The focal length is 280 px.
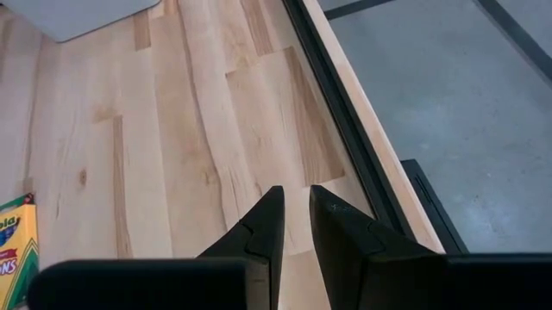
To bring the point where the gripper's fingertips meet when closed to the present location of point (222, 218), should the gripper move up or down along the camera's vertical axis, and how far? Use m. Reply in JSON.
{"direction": "down", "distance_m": 0.043}

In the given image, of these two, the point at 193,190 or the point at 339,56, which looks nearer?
the point at 193,190

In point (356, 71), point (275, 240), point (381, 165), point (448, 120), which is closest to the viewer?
point (275, 240)

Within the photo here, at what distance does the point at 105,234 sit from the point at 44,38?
13.20 inches

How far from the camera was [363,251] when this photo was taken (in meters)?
0.061

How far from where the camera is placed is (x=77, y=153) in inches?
12.57

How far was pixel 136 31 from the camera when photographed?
15.29 inches

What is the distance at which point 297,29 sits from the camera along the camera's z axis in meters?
0.338

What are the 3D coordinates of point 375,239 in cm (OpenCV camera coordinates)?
(2.4, 2.0, 6.5)

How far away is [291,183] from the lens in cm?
26.9

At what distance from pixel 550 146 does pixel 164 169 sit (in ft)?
4.512

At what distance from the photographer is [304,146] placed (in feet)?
0.926

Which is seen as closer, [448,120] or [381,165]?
[381,165]

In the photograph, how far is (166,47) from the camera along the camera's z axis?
36.7cm

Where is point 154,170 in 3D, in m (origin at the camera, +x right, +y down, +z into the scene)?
(-0.126, 0.019, 0.296)

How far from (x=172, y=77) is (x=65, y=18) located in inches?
7.04

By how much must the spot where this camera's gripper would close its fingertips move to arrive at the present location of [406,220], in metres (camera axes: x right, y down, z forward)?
(0.098, 0.037, 0.120)

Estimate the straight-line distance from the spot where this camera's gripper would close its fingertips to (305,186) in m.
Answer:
0.158

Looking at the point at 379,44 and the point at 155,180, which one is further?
the point at 379,44

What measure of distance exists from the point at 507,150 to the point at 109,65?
4.295 feet

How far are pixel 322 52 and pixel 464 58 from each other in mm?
1268

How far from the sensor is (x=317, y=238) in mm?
95

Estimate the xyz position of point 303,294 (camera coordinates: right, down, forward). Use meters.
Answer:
(0.024, 0.116, 0.229)

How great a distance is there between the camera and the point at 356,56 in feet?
4.358

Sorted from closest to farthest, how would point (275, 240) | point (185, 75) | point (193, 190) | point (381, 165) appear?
point (275, 240), point (381, 165), point (193, 190), point (185, 75)

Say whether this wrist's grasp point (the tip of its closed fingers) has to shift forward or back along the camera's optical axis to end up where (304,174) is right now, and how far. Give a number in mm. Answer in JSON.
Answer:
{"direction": "forward", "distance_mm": 161}
